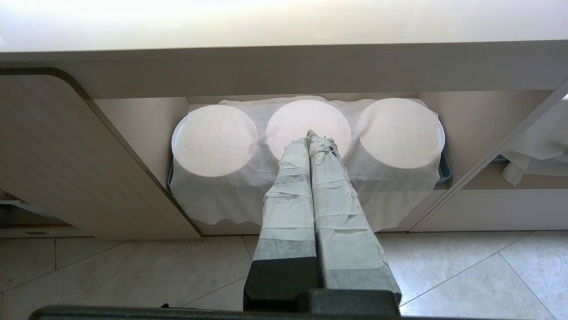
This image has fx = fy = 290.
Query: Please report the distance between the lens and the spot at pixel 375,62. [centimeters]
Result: From the lens, the spot at pixel 375,62 is about 40.0 centimeters away.
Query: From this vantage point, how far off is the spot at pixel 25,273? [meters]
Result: Along the camera's viewing axis, the spot at pixel 25,273 is 1.096 meters out.
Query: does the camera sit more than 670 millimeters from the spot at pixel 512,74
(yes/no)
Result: no
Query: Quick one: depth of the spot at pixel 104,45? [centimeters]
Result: The estimated depth of the spot at pixel 104,45 from the camera is 38.0 centimeters.
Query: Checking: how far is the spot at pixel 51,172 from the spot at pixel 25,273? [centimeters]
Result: The real-world distance between the spot at pixel 51,172 and the spot at pixel 25,273 is approximately 76.1 centimeters.
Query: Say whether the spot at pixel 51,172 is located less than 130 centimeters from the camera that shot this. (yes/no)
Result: yes
